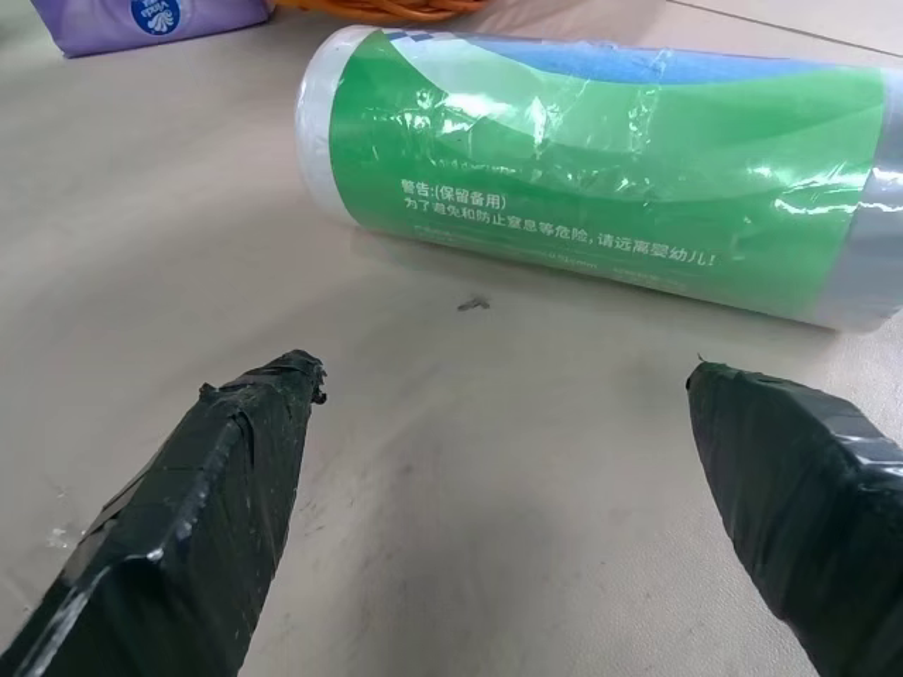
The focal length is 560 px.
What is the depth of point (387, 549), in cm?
11.9
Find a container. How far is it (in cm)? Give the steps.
Pixel: (600, 161)
Endpoints: (593, 275), (613, 46)
Size in pixels = sqrt((613 - 593)^2 + (275 - 46)^2) = 230 px
Physical size ≈ 5.5 cm
Depth = focal length * physical size / size in pixels = 560 * 5.5 / 230 = 13.4 cm
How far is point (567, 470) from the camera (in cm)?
12.6
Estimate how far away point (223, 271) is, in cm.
17.4
